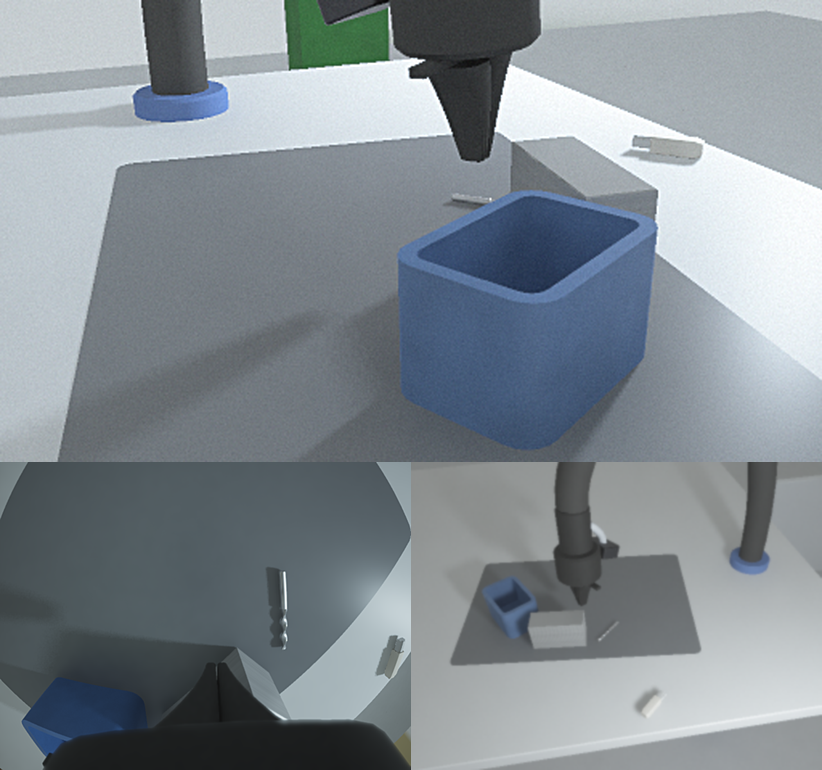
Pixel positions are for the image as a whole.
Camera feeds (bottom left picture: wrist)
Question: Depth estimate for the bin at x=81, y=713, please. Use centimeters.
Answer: 12.8 cm

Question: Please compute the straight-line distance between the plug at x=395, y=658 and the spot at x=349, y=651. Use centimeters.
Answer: 8.6 cm

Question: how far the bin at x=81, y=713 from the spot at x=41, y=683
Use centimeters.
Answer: 9.3 cm

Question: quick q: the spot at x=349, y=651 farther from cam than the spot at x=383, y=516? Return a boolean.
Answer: true

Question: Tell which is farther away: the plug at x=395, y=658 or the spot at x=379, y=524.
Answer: the plug at x=395, y=658

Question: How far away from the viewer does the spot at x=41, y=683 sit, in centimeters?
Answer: 16.4 cm

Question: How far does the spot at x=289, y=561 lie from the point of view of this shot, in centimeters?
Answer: 13.0 cm

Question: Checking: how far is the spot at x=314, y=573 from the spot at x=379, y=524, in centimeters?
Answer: 9.0 cm

